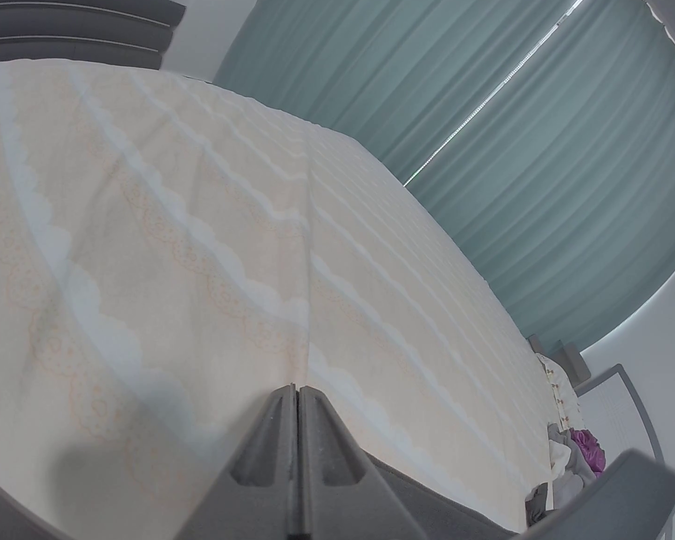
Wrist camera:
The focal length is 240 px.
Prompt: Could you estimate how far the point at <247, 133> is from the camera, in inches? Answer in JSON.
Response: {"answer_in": 10.6}

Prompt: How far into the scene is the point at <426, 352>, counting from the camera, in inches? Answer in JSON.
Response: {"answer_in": 8.7}

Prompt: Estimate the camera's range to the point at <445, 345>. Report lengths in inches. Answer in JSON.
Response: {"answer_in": 10.4}

